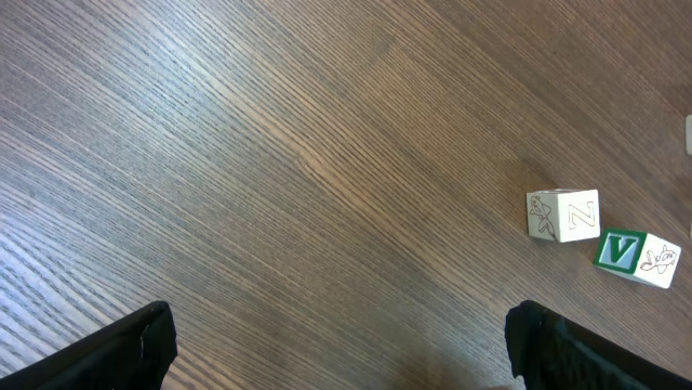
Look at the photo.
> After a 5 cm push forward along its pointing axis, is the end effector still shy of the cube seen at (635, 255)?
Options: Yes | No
Yes
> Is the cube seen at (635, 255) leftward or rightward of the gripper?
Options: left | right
right
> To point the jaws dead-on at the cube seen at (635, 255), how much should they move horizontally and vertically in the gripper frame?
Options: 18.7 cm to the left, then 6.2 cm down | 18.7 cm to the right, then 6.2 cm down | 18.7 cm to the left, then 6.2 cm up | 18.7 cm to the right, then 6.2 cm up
18.7 cm to the right, then 6.2 cm down
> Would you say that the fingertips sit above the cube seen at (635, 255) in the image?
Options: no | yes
no
